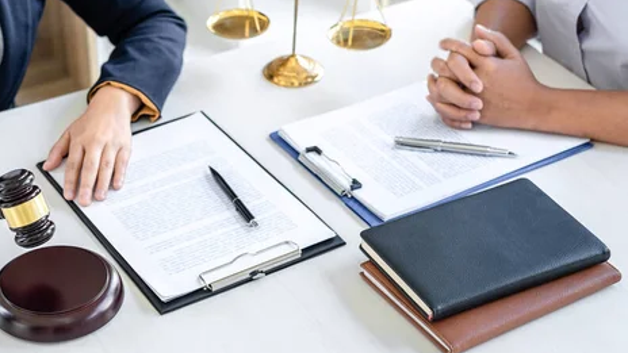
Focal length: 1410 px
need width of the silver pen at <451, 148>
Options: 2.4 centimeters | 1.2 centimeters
1.2 centimeters
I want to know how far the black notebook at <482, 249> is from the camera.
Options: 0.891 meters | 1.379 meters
1.379 meters
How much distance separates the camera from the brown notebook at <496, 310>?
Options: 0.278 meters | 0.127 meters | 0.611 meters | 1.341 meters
1.341 meters
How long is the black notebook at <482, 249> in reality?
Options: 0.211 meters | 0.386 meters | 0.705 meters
0.211 meters
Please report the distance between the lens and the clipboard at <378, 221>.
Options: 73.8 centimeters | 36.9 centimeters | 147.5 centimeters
147.5 centimeters
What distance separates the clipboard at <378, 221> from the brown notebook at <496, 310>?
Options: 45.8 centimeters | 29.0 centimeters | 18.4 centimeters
18.4 centimeters
